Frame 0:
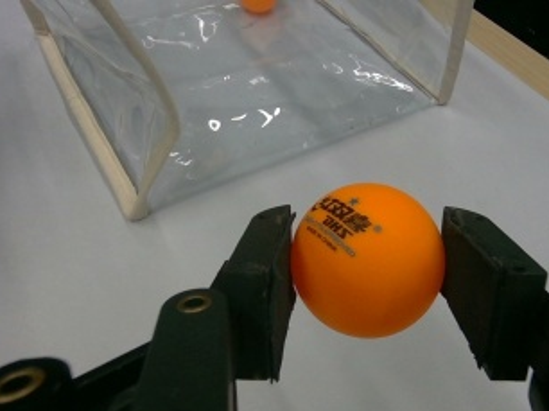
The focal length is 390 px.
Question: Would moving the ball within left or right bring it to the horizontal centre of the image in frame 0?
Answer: left

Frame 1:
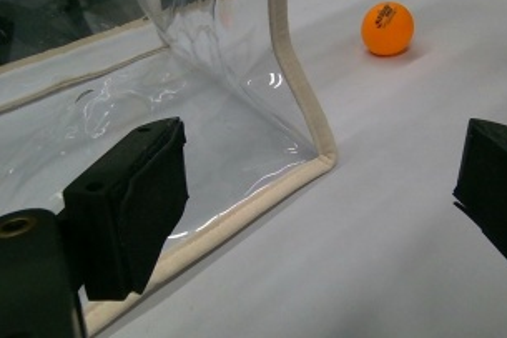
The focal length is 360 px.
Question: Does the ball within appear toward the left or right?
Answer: right

